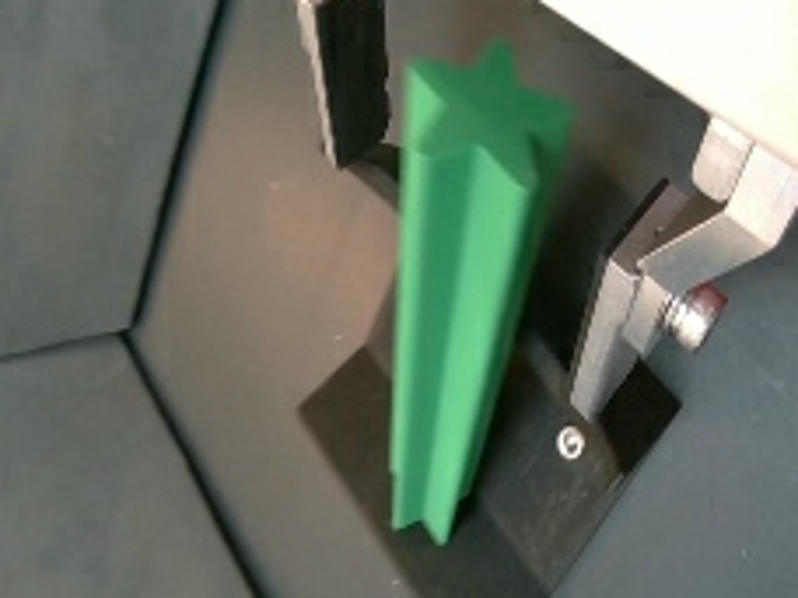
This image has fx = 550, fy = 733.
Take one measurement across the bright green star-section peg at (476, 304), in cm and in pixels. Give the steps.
Actual size ≈ 12.3 cm
Edge pixels: (465, 496), (491, 46)
Size in pixels = √((491 - 465)² + (496 - 46)²) = 451 px
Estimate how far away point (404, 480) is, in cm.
19.6
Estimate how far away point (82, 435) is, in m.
0.366
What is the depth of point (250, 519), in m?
0.334
